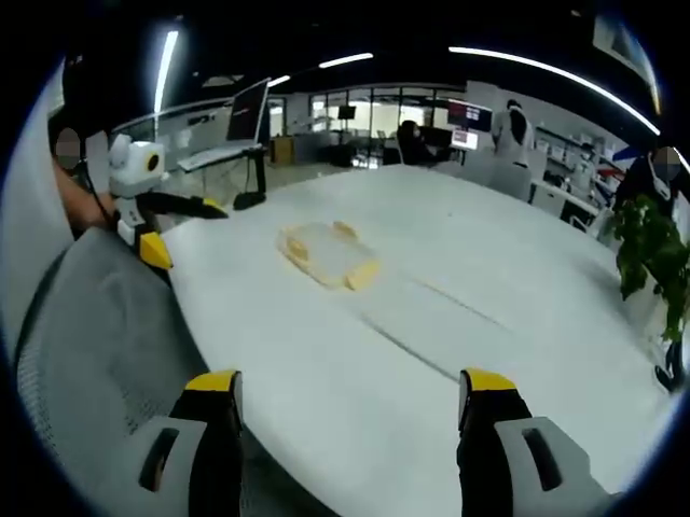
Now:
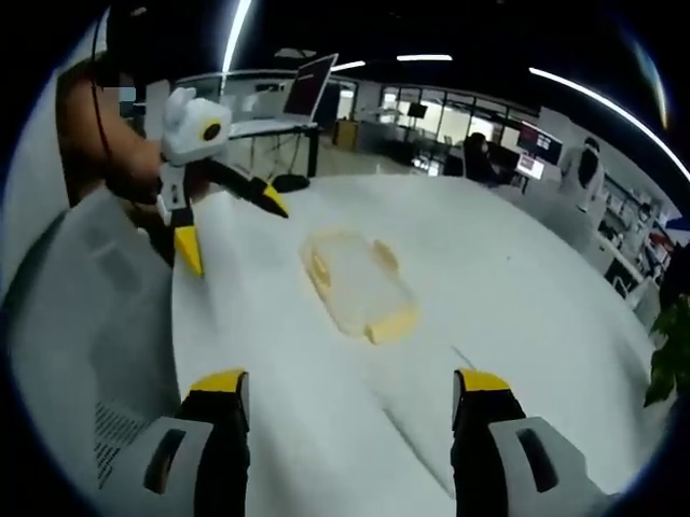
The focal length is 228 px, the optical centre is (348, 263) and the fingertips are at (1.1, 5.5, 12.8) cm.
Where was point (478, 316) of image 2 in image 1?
[434, 258]
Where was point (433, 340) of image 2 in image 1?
[401, 279]
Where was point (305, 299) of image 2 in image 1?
[288, 275]
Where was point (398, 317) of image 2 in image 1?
[366, 268]
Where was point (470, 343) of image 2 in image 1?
[433, 276]
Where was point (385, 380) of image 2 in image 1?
[369, 311]
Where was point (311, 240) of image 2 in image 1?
[283, 234]
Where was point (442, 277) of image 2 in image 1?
[396, 237]
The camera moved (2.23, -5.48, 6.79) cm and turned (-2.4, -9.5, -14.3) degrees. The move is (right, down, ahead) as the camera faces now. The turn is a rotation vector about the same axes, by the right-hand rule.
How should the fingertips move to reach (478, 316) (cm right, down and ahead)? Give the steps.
Match in image 1: (434, 258)
Lens distortion: too large to triangulate
Estimated depth ≈ 27.3 cm
Right of the camera ≈ 17.9 cm
Down from the camera ≈ 7.3 cm
Offset = (right, down, depth) - fingertips = (17.9, 7.3, 27.3) - (1.1, 5.5, 12.8) = (16.8, 1.8, 14.5) cm
Between the fingers? no
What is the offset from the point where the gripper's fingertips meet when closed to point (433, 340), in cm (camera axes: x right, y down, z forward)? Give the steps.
Match in image 1: (401, 279)
Lens distortion: too large to triangulate
Estimated depth ≈ 23.7 cm
Right of the camera ≈ 9.8 cm
Down from the camera ≈ 8.8 cm
Offset = (right, down, depth) - fingertips = (9.8, 8.8, 23.7) - (1.1, 5.5, 12.8) = (8.7, 3.3, 10.9) cm
Between the fingers? no
